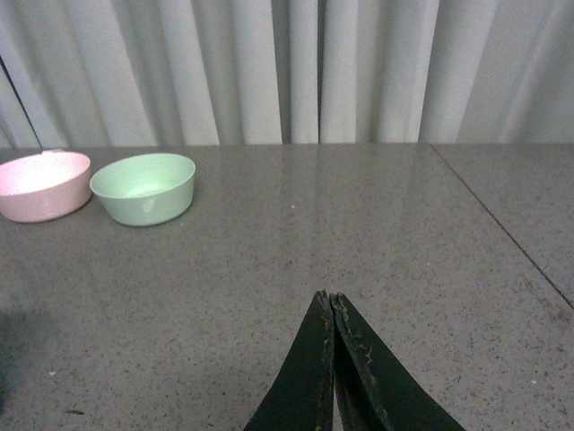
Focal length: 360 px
Is the target, the green bowl at 154,197, left or right of where the fingers are? Left
In the approach direction, what's the distance between the fingertips and the shallow pink bowl at 27,197 (cm)? 27.3 cm
Give the lateral move that would center the gripper on the shallow pink bowl at 27,197. Give it in cm. Left by 29.6 cm
How far is the green bowl at 154,197 from where the picture was taken (cm)? 38.1 cm
